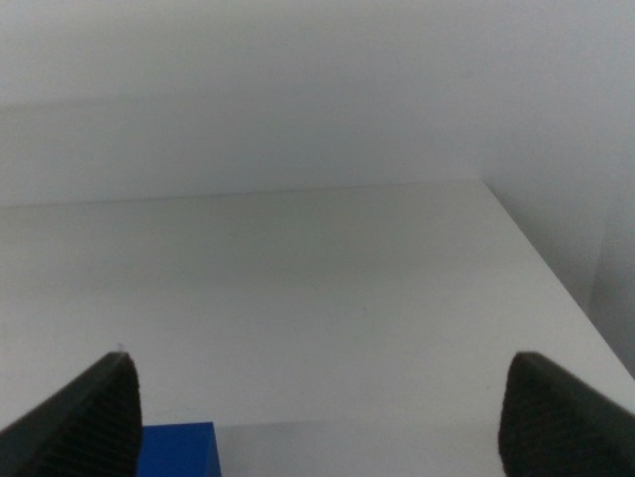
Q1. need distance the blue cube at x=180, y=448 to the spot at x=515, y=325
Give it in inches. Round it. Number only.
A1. 10

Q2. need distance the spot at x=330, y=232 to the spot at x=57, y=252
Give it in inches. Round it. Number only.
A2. 10

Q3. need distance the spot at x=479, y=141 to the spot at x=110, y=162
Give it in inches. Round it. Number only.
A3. 15

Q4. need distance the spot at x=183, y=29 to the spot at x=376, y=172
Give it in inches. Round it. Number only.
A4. 10

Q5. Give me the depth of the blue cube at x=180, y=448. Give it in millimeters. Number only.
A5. 271

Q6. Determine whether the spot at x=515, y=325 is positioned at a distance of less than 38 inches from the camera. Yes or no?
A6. Yes.

